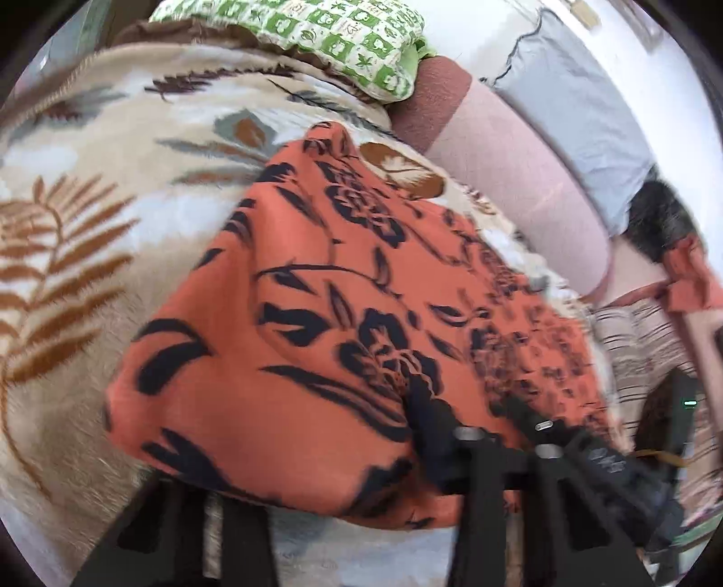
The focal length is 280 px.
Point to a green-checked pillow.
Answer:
(344, 41)

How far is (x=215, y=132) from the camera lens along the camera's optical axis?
17.1cm

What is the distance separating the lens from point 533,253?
1.555 feet

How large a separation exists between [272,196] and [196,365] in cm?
8.9

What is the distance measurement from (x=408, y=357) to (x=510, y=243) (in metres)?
0.393

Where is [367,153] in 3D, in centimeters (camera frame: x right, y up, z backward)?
(1.0, 18.4, -28.6)

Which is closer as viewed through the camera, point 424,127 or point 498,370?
point 498,370

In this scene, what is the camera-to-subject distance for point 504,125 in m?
0.400

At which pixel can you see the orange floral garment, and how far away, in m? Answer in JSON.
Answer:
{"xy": [316, 343], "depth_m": 0.099}

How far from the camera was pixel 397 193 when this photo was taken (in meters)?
0.239

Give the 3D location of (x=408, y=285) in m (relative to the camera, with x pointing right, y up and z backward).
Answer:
(0.029, 0.015, -0.163)

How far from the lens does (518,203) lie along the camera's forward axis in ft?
1.583

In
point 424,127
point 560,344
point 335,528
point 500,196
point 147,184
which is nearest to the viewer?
point 335,528

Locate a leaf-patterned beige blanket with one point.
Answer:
[112,235]

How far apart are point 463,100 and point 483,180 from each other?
0.168 metres

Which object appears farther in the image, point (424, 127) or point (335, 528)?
point (424, 127)

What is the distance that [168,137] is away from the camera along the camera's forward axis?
14.3 centimetres

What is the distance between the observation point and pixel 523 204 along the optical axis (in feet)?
1.578

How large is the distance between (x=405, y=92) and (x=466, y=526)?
47.8 cm

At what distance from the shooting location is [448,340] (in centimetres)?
15.9
